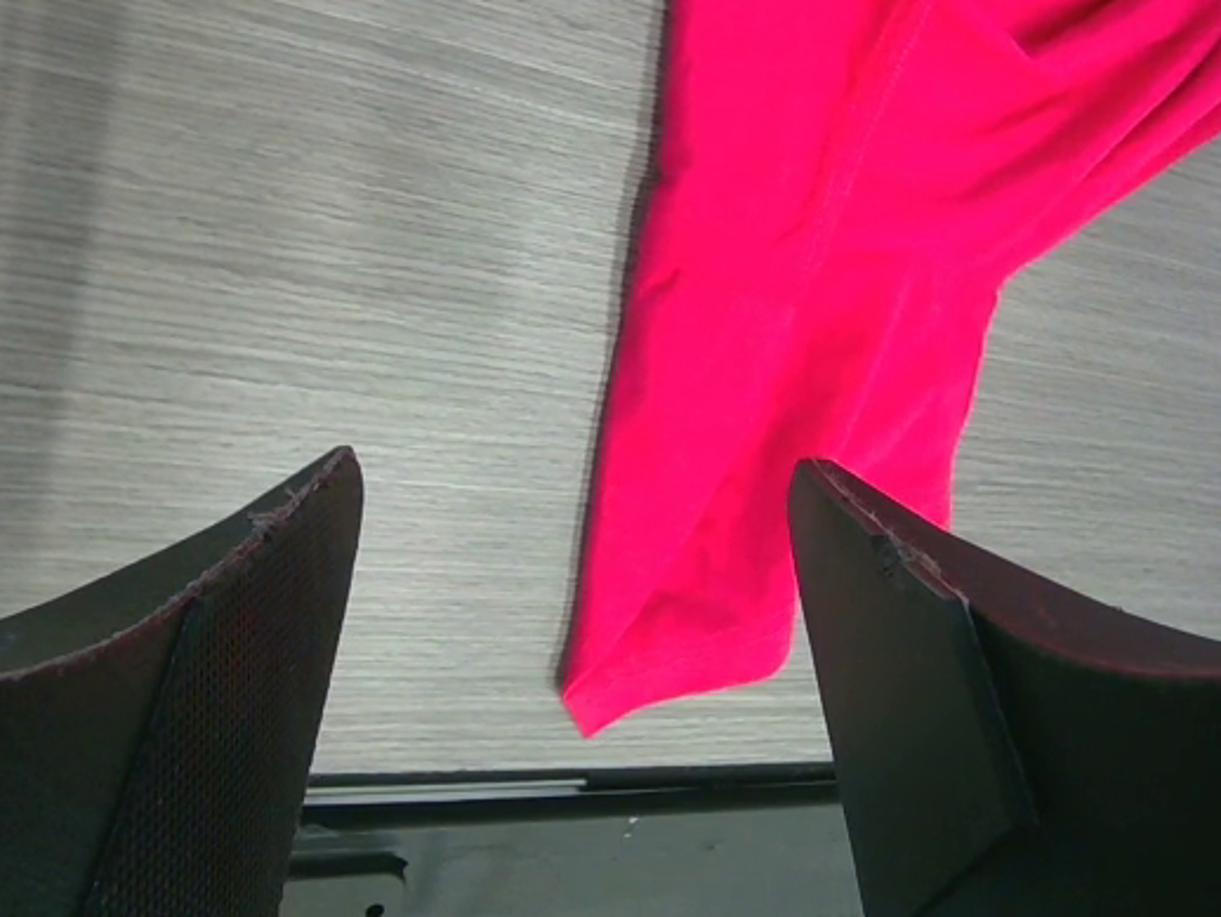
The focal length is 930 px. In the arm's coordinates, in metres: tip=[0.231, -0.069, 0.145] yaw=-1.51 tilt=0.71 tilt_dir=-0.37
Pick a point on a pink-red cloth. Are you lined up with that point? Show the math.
Pink-red cloth: pixel (969, 3)
Going straight down, the gripper lands at: (431, 314)
Error right in the picture: about 0.178 m
Error up in the picture: about 0.093 m
Picture right, in the arm's axes = (cos(yaw), sin(yaw)) = (cos(-1.51), sin(-1.51)) = (0.061, -0.998)
Picture up, in the arm's axes = (-sin(yaw), cos(yaw)) = (0.998, 0.061)
Move = error right * picture right + error up * picture up = 0.178 * (0.061, -0.998) + 0.093 * (0.998, 0.061) = (0.104, -0.172) m
Target = tip + move = (0.231, -0.069) + (0.104, -0.172) = (0.335, -0.241) m
Distance to move = sqrt(0.104^2 + (-0.172)^2) = 0.201 m
Lined up (within 0.02 m)? 0.201 >= 0.02, so no
